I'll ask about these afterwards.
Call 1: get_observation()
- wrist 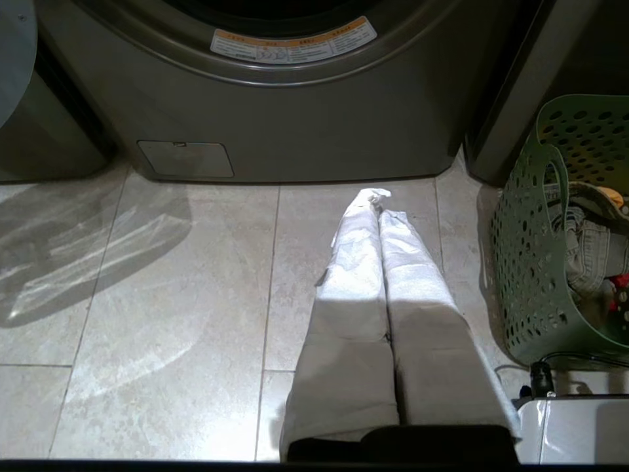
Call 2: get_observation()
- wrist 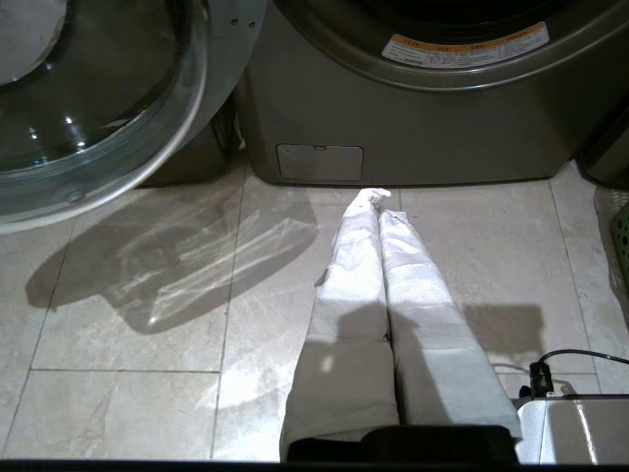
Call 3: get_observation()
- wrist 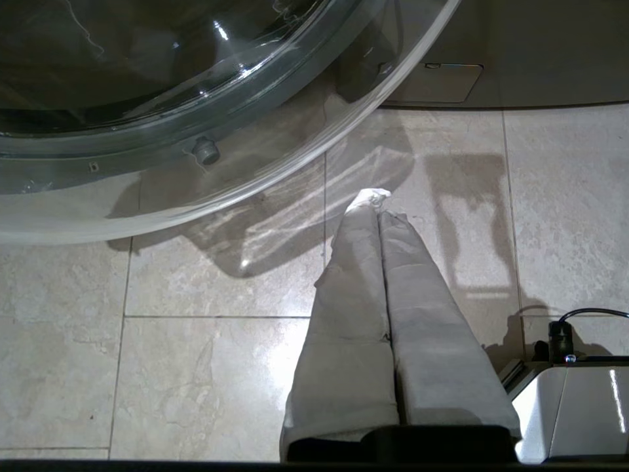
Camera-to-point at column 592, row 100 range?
74.8 cm.
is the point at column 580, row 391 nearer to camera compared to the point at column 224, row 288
Yes.
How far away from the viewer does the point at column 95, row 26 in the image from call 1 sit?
56.7 cm.
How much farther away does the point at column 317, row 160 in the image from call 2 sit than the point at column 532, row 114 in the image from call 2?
11.1 cm.
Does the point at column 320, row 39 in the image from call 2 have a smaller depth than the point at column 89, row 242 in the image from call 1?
Yes.
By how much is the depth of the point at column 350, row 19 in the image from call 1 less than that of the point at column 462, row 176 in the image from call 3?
15.8 cm.
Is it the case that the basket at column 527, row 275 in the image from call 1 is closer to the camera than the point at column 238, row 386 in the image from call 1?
Yes.
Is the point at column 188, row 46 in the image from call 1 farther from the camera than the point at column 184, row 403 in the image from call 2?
No.
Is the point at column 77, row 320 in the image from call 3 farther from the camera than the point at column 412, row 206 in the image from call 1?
No.
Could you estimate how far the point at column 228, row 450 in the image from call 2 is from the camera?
68.7 cm.
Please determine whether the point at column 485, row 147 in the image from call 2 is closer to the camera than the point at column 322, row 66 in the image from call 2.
No.
